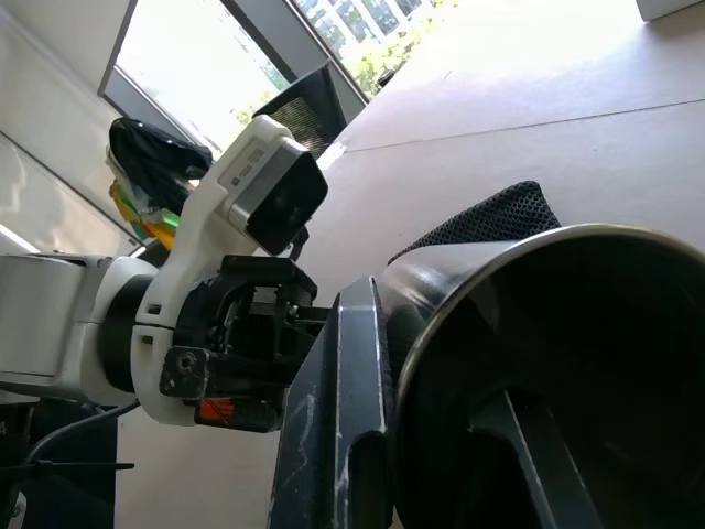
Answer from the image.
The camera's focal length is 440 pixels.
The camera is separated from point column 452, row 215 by 11.2 inches.
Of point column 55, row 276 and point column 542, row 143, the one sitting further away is point column 542, row 143.
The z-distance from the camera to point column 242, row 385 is 5.7 inches.
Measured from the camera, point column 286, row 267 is 6.0 inches away.
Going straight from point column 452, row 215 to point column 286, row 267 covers 6.4 inches.
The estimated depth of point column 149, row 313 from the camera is 6.1 inches.
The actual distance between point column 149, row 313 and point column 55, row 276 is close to 1.6 inches.
